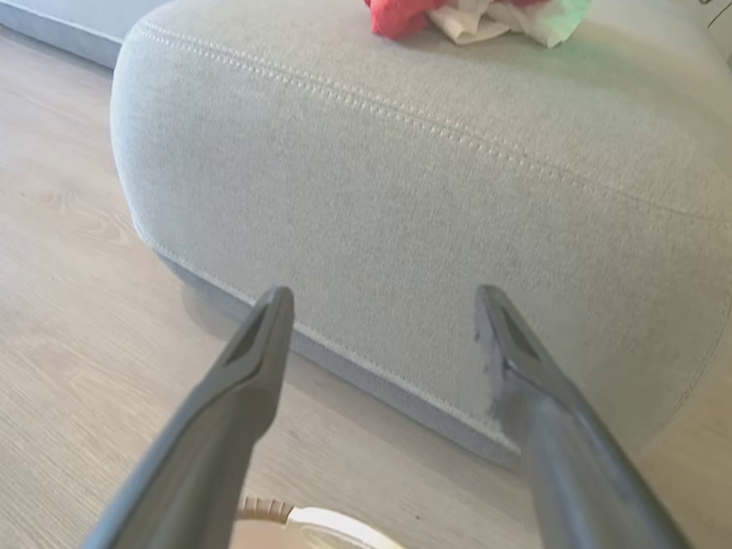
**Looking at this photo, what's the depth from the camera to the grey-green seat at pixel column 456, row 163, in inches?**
11.4

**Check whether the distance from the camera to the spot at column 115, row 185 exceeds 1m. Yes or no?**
No

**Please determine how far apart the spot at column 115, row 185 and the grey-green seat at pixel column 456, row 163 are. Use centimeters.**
68.9

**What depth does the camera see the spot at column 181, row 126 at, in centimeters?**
39.0

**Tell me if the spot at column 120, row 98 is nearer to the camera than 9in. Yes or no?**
No

